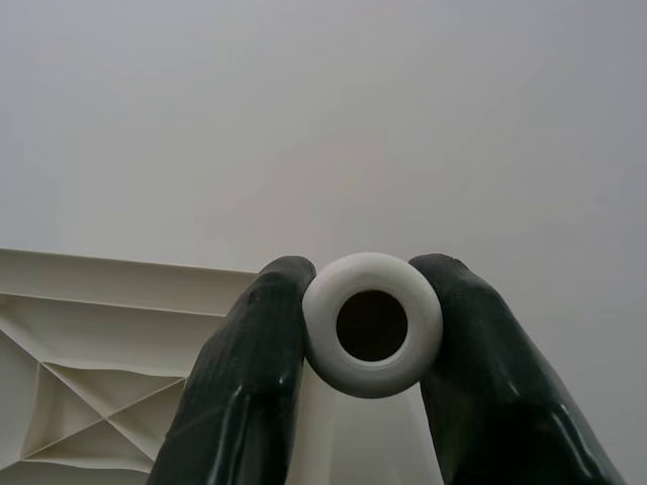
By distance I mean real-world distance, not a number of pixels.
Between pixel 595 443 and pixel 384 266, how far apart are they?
1.60 inches

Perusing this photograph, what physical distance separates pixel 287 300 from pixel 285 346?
11 millimetres

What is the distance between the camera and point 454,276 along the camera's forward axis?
0.08 meters

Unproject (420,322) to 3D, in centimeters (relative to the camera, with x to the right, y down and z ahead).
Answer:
(1.7, 1.5, 7.2)

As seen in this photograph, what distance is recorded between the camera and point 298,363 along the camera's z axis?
63 mm

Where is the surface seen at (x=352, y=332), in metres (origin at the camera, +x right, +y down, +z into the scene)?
(0.006, 0.018, 0.077)

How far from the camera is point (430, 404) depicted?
79mm

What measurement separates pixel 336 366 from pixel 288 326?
0.01 meters

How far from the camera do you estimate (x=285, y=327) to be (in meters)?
0.07

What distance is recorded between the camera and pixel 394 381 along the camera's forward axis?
2.81 inches

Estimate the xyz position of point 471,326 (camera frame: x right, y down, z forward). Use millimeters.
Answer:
(25, 15, 68)

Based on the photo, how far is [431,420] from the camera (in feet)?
0.26

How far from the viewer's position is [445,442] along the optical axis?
6.9 cm

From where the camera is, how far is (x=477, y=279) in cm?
7.9

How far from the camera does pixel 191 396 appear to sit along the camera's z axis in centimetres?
6.1
